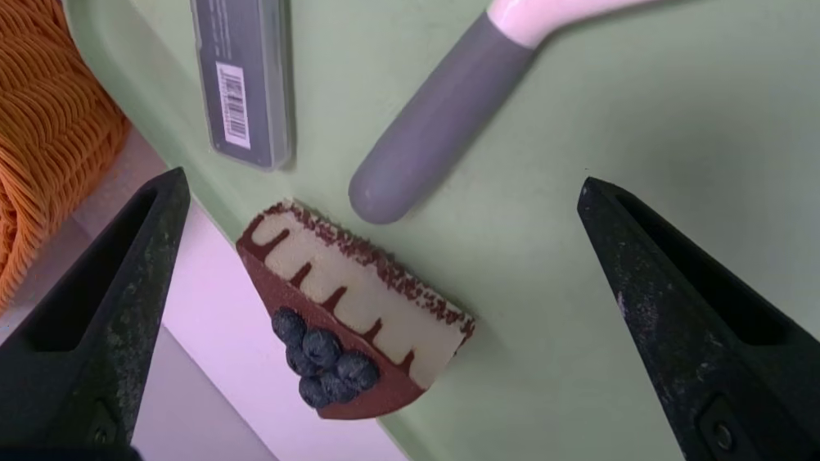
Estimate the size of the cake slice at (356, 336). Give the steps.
Actual size ≈ 9.0 cm
Edges: (236, 247), (427, 389)
Apparent size = √((427 - 236)² + (389 - 247)²) = 238 px
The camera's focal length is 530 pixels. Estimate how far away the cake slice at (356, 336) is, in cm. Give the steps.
Depth = focal length · actual size / apparent size = 530 · 9.0 / 238 = 20.0 cm
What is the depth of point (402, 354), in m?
0.193
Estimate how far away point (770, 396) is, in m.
0.067
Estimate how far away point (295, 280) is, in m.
0.203
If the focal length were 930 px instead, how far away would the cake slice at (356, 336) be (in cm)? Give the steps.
Depth = focal length · actual size / apparent size = 930 · 9.0 / 238 = 35.2 cm
